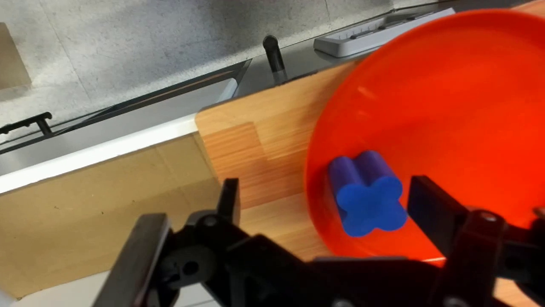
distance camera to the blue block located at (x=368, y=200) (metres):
0.174
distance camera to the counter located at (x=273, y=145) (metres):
0.209
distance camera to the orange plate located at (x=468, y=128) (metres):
0.194
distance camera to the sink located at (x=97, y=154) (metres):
0.228
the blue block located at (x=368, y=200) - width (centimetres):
3.7
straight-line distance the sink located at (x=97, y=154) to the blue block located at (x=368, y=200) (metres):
0.190
